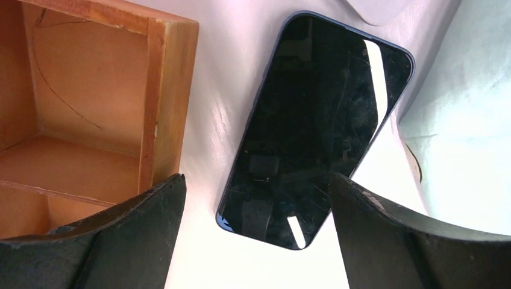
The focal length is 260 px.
To get to the phone, must the wooden tray @ (98, 55) move right or left in the picture?
right
Is the width of the phone under 0.1 m?
yes
